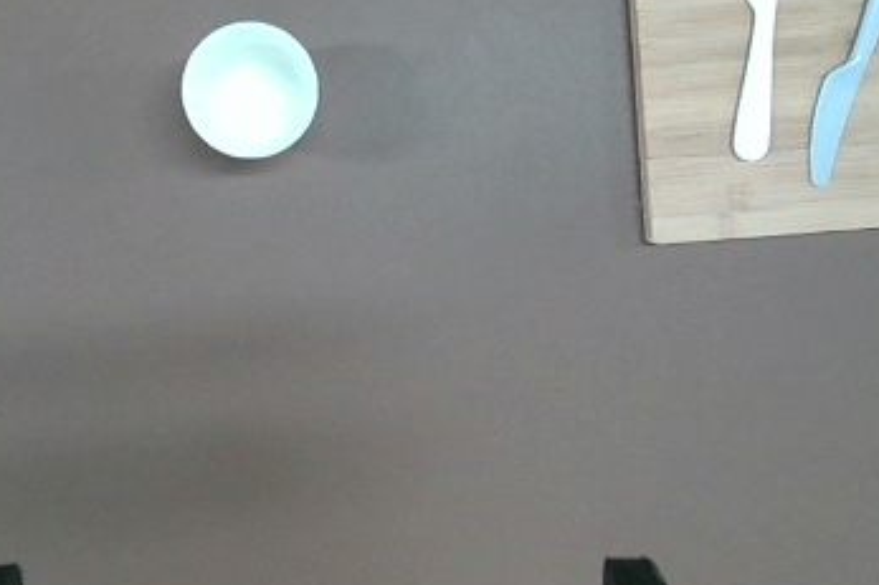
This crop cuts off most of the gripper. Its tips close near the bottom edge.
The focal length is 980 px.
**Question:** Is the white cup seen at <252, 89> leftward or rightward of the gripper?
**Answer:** Left.

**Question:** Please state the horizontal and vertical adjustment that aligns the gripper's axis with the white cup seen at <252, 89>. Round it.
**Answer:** Left 6 centimetres; up 9 centimetres.

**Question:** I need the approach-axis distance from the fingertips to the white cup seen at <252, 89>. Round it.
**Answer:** 42 centimetres.

